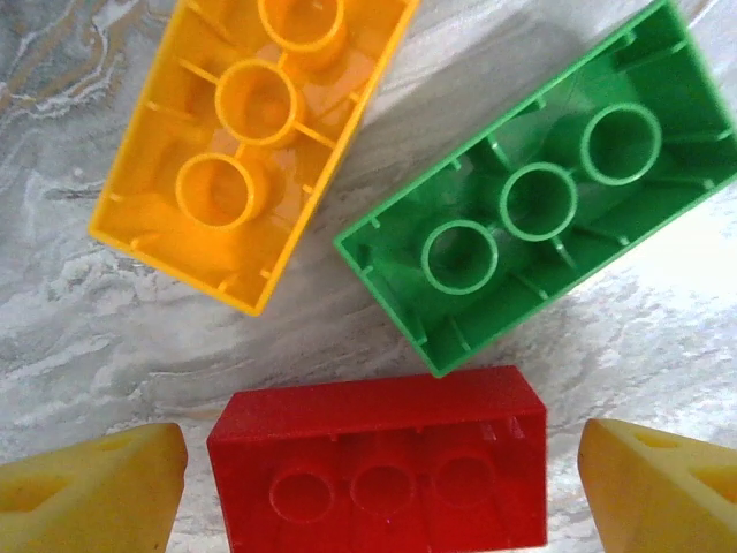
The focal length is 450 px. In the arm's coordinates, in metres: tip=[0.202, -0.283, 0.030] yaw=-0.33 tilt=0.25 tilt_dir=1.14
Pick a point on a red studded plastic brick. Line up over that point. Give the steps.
Red studded plastic brick: pixel (423, 463)
Spot straight below the gripper: (380, 447)
Error right in the picture ≈ 0.009 m
Error up in the picture ≈ -0.001 m
Picture right, in the arm's axes = (cos(yaw), sin(yaw)) = (cos(-0.33), sin(-0.33)) = (0.946, -0.324)
Picture up, in the arm's axes = (-sin(yaw), cos(yaw)) = (0.324, 0.946)
Move = error right × picture right + error up × picture up = 0.009 × (0.946, -0.324) + (-0.001) × (0.324, 0.946) = (0.008, -0.004) m
Goal = tip + move = (0.202, -0.283) + (0.008, -0.004) = (0.210, -0.287) m
Length of the move = √(0.008² + (-0.004)²) = 0.009 m
Lined up to begin with (within 0.02 m)? 0.009 < 0.02, so yes
